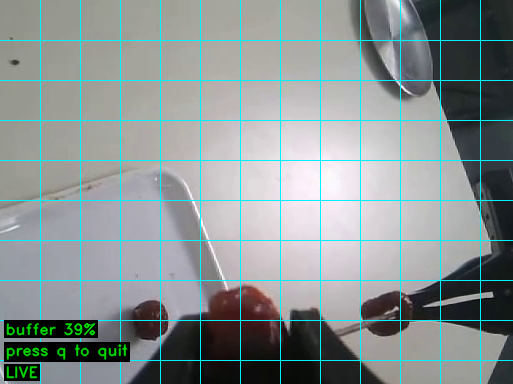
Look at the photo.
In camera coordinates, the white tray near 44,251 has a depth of 32.1 cm.
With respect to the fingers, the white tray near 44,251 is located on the left.
